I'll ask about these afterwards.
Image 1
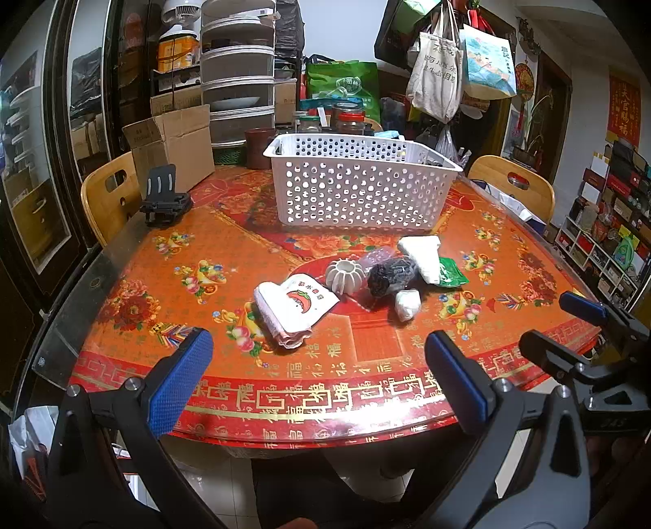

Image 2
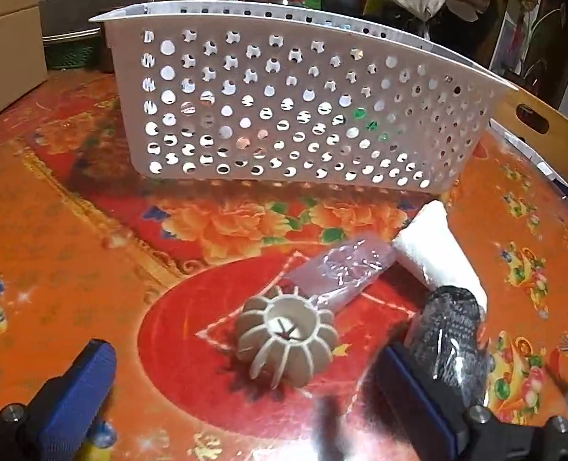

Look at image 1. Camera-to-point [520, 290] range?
0.293 metres
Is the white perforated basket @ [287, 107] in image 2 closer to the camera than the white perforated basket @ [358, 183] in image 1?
Yep
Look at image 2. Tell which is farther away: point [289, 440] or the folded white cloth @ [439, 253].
The folded white cloth @ [439, 253]
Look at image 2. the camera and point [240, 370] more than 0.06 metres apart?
Yep
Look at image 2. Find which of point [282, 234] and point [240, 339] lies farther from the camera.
Point [282, 234]
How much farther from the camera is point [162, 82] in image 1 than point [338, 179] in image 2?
0.598 metres
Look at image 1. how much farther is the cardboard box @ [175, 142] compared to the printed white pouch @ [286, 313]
0.208 metres
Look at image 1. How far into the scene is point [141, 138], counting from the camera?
0.385 metres
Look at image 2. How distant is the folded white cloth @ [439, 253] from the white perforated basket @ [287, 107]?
0.125 metres
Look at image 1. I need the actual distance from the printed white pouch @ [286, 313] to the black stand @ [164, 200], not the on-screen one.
0.346 metres
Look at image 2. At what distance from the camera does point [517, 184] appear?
0.370 metres
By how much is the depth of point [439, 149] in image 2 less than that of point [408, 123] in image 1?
0.978 metres
